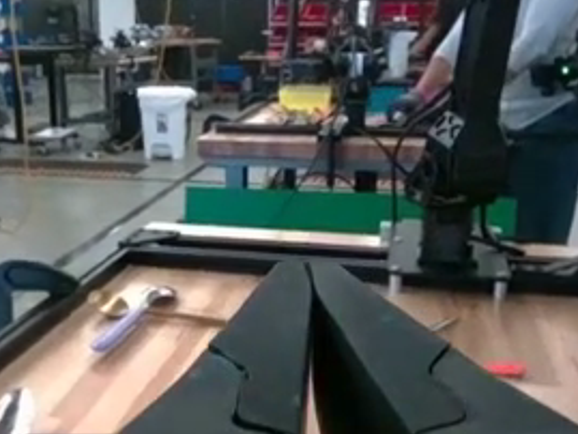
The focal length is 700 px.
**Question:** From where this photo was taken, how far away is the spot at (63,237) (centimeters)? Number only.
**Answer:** 378.4

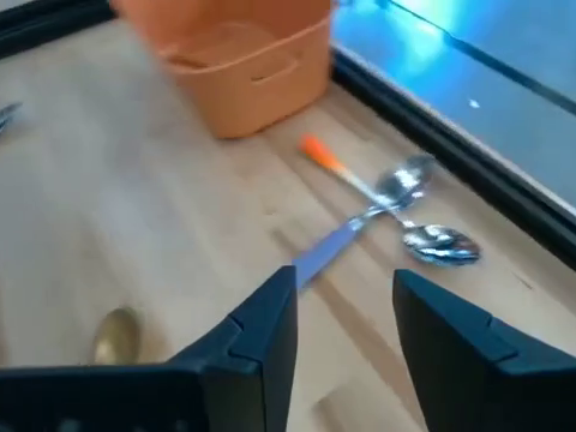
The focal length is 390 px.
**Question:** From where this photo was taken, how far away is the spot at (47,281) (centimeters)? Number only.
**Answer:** 28.4

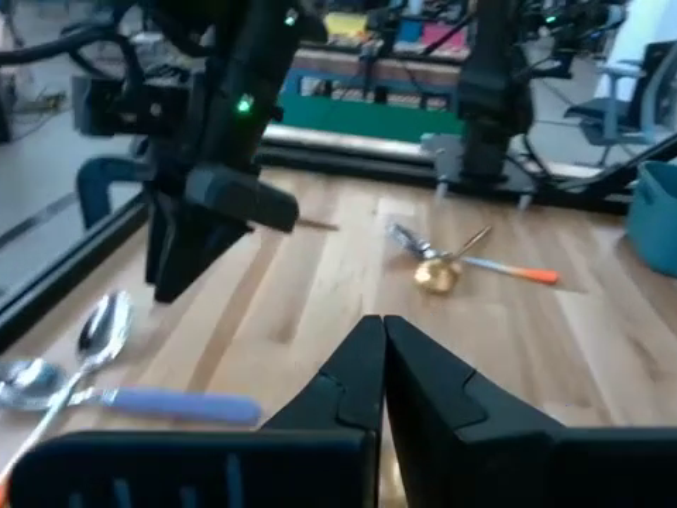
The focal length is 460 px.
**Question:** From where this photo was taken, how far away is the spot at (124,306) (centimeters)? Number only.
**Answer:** 34.6

